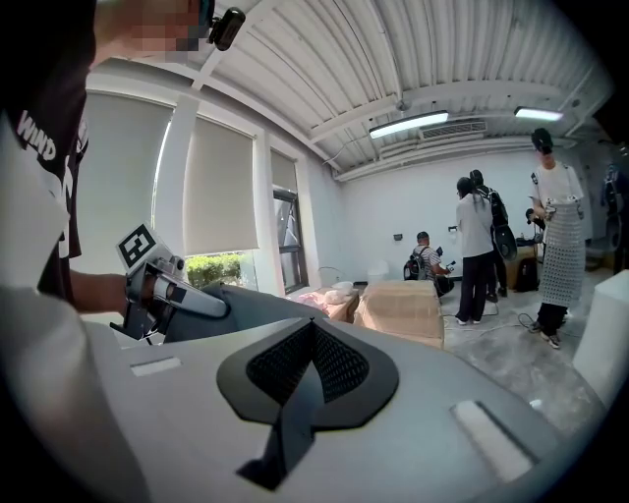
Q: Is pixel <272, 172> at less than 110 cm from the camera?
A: No.
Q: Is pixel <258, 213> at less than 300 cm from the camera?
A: Yes.
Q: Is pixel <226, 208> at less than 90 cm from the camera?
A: No.
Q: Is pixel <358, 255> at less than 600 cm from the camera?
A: Yes.
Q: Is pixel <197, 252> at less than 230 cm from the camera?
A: Yes.
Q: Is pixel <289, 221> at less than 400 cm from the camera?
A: Yes.
